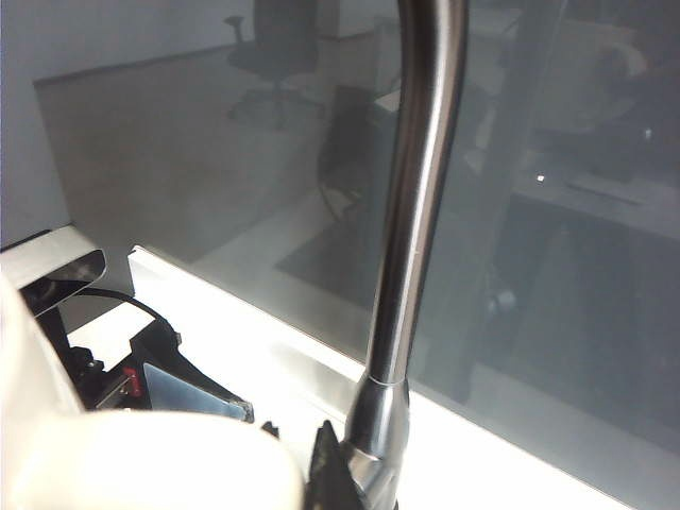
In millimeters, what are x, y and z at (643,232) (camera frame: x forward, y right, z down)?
(234, 143, -10)

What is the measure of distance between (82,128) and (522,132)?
0.420 m

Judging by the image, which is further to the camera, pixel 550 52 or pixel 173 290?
pixel 173 290

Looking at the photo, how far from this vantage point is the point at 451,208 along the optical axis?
0.942 feet

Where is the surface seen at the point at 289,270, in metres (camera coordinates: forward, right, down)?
(0.398, -0.047, 0.014)

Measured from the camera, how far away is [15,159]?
0.579 m

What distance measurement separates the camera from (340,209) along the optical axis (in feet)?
1.104

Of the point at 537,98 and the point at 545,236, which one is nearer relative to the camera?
the point at 537,98

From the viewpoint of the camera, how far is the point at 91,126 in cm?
46.4

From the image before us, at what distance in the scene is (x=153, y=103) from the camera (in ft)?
1.303

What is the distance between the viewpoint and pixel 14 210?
0.635 metres

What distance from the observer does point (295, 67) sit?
11.93 inches

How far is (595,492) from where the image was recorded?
1.037 ft

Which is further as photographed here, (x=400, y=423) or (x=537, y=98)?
(x=400, y=423)

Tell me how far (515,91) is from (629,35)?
51 mm

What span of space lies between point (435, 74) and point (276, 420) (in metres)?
0.327

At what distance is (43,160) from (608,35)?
1.870 feet

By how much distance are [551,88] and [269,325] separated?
0.304 metres

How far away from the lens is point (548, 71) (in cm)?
22.5

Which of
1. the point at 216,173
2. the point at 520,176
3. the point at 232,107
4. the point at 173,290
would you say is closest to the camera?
the point at 520,176

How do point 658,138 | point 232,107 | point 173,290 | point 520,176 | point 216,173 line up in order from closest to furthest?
point 658,138 → point 520,176 → point 232,107 → point 216,173 → point 173,290

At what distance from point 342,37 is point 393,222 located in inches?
4.85

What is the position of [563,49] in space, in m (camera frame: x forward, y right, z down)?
(0.217, 0.097, -0.091)
